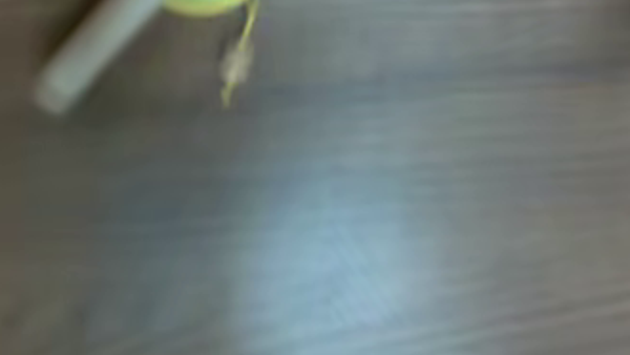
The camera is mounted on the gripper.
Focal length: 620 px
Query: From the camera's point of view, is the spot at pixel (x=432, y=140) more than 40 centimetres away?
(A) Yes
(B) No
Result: B
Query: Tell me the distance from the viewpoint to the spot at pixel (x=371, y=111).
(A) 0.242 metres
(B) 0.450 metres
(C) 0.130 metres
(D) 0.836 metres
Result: A
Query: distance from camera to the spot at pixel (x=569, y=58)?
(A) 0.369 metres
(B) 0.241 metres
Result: B
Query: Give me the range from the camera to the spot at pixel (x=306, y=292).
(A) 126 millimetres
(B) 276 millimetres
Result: B
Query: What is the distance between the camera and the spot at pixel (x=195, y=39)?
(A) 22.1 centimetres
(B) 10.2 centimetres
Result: A
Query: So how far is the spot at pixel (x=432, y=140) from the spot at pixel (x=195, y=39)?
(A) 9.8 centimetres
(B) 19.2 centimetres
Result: A
